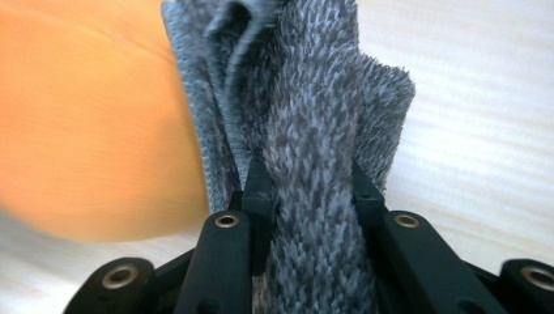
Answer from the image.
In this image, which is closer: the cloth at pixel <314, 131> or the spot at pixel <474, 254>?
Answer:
The cloth at pixel <314, 131>
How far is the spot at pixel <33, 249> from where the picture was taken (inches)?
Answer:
Roughly 6.8 inches
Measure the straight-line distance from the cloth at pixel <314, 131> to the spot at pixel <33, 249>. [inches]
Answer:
Roughly 7.8 inches
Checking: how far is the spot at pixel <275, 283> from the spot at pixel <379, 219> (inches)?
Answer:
Roughly 1.2 inches
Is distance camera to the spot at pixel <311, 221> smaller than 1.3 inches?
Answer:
No
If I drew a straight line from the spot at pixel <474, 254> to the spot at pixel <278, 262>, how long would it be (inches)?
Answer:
Roughly 5.7 inches
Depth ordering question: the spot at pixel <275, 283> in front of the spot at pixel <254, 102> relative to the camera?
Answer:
Yes
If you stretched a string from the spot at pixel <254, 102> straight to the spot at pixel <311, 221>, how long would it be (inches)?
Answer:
Roughly 1.7 inches
